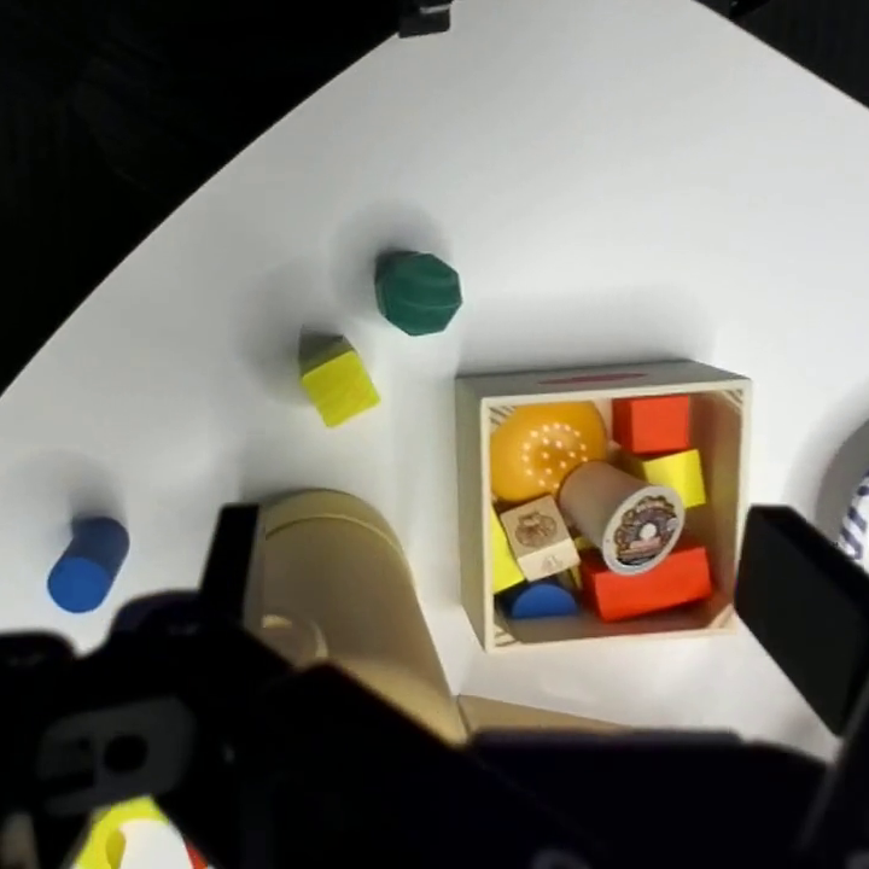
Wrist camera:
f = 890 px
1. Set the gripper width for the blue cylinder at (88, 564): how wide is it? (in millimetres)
I'd put it at 28 mm.
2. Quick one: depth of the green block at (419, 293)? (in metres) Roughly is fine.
Estimated at 0.42 m.
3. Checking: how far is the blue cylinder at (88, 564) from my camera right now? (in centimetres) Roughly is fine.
About 42 cm from the camera.
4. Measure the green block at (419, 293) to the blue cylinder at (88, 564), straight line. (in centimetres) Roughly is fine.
The distance is about 20 cm.
